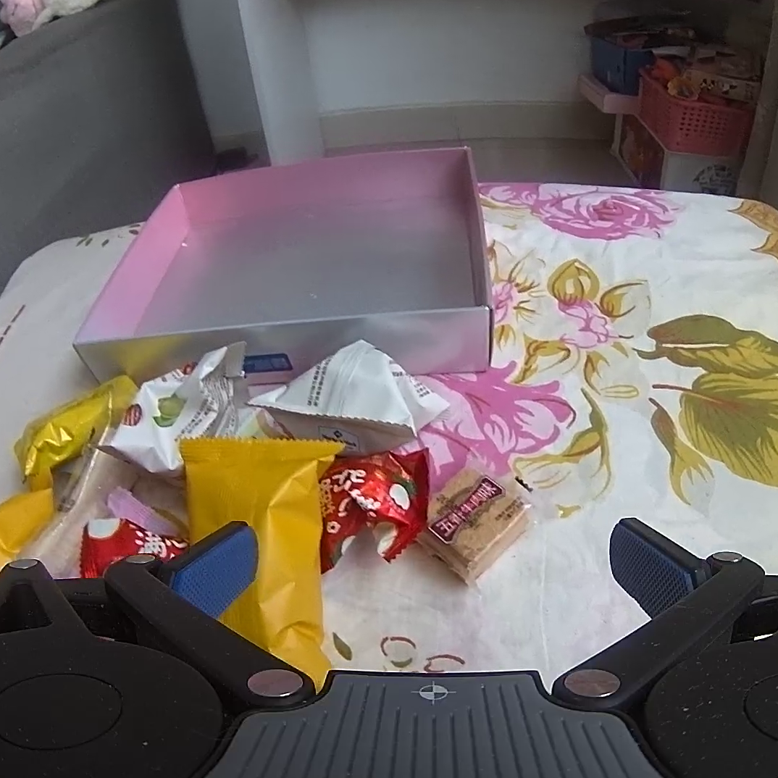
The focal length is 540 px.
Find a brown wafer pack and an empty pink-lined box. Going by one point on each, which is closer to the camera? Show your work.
Brown wafer pack: pixel (477, 524), depth ≈ 22.2 cm
Empty pink-lined box: pixel (318, 264), depth ≈ 37.8 cm
Comparison: 22.2 < 37.8
Closer to the camera: brown wafer pack
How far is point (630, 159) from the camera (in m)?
1.070
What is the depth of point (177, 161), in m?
0.937
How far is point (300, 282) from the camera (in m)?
0.366
